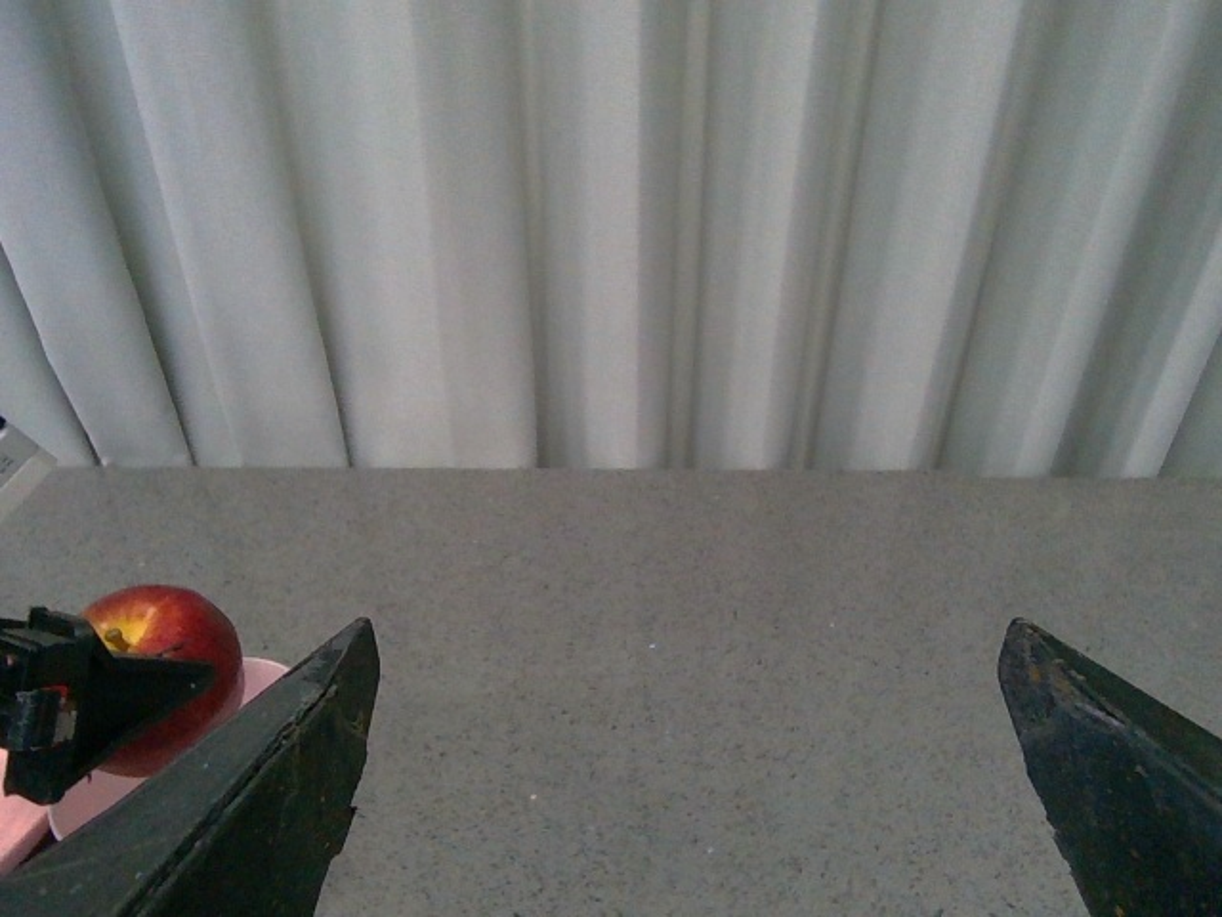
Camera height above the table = 35.8 cm
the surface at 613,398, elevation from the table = 6.5 cm
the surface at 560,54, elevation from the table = 33.6 cm
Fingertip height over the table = 28.7 cm
